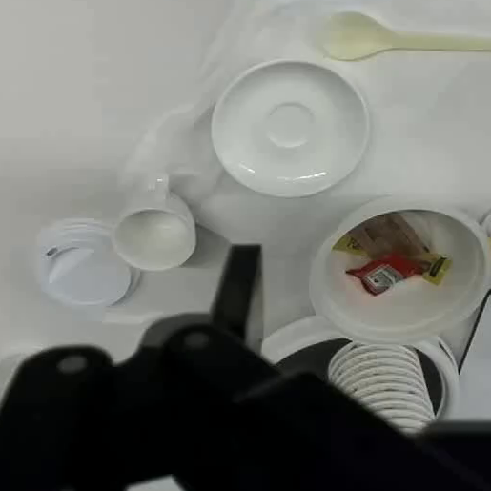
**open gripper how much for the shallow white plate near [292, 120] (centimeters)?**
12.0 cm

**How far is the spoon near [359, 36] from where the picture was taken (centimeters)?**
50.9 cm

